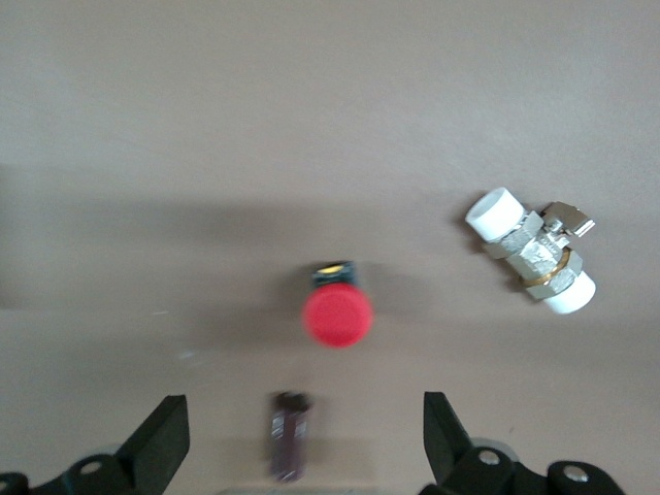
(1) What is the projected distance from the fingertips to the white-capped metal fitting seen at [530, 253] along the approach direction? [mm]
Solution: Estimated 100 millimetres.
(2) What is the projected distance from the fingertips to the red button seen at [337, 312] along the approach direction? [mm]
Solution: Estimated 64 millimetres.
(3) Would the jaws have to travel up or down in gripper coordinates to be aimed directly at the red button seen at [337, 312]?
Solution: To aim directly at the red button seen at [337, 312], the end effector must shift, in its own frame, up.
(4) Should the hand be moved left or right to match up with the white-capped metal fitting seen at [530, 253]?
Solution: My answer: right.
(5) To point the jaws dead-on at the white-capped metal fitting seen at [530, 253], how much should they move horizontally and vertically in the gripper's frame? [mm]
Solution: Go 139 millimetres to the right and 53 millimetres up.
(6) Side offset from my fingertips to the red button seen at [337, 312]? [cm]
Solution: Best guess: 1.3 centimetres to the right.
